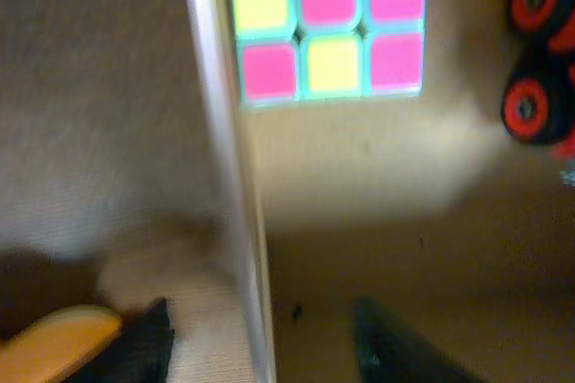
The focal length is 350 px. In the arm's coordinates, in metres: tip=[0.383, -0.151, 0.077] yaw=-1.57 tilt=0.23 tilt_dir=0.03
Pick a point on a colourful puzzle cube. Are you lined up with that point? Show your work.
Colourful puzzle cube: pixel (330, 52)
Going straight down, the gripper lands at: (265, 220)
Gap right in the image ≈ 0.019 m
Gap up in the image ≈ 0.071 m
Image right, in the arm's axes = (cos(yaw), sin(yaw)) = (cos(-1.57), sin(-1.57)) = (0.001, -1.000)
Image up, in the arm's axes = (-sin(yaw), cos(yaw)) = (1.000, 0.001)
Move = gap right × image right + gap up × image up = 0.019 × (0.001, -1.000) + 0.071 × (1.000, 0.001) = (0.071, -0.019) m
New position = tip + move = (0.383, -0.151) + (0.071, -0.019) = (0.454, -0.170) m
Length of the move = √(0.071² + (-0.019)²) = 0.073 m
Lined up (within 0.02 m)? 0.073 ≥ 0.02, so no
